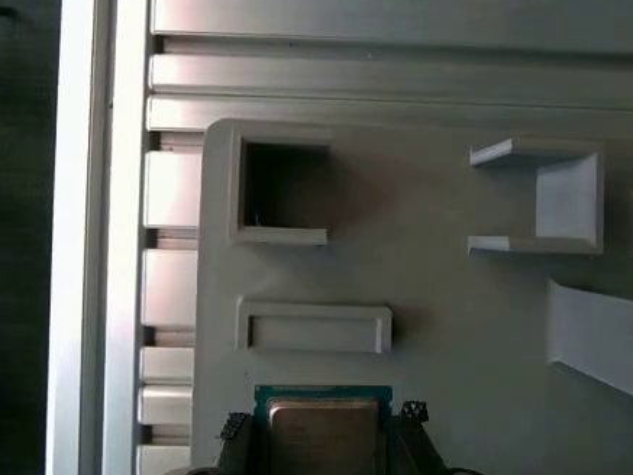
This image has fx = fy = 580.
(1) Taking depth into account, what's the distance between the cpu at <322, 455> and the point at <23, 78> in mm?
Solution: ~1115mm
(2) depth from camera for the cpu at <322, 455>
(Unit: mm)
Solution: ~155mm
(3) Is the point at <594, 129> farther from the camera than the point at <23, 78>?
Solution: Nope
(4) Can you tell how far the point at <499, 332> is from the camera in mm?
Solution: ~237mm
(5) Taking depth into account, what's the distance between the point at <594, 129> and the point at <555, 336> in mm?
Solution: ~88mm
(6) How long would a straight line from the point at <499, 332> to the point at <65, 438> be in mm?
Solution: ~181mm
